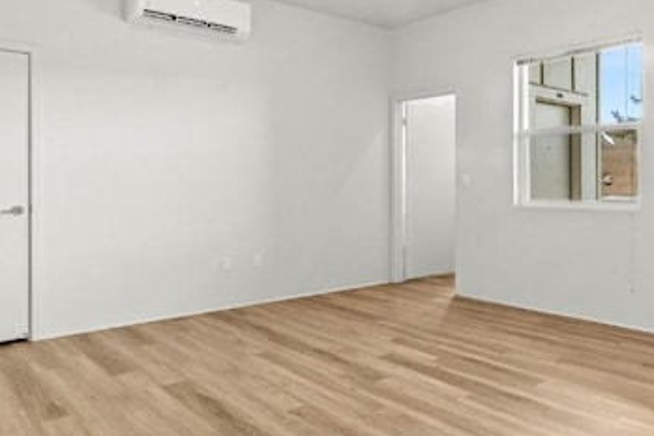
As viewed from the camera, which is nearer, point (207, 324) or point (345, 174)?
point (207, 324)

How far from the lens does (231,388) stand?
3413 millimetres

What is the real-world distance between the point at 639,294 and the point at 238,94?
13.0ft

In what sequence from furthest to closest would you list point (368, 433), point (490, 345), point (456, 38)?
point (456, 38) > point (490, 345) > point (368, 433)

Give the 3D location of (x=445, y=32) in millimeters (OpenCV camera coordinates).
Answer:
(1257, -1969, 5772)

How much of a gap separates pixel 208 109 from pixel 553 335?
3.57 meters

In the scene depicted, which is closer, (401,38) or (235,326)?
(235,326)

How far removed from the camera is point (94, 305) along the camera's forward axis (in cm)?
490

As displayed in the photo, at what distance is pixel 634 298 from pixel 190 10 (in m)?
4.32

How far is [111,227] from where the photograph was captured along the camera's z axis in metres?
4.95

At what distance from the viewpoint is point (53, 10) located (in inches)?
182

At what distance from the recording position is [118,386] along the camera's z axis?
3555 millimetres

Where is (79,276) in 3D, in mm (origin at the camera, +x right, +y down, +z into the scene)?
(-1883, 437, 4833)

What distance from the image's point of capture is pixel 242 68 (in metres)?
5.52

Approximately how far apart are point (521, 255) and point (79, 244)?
146 inches

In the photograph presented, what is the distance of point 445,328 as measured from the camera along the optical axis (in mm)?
4496

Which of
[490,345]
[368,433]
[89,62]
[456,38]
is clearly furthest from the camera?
[456,38]

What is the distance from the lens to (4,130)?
4500 mm

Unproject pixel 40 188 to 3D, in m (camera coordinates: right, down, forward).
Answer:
(-2.09, -0.24, 4.63)

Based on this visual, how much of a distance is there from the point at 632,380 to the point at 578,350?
0.62 m

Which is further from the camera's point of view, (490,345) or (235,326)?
(235,326)

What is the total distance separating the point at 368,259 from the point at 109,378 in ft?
10.9

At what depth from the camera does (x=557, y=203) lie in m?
4.85
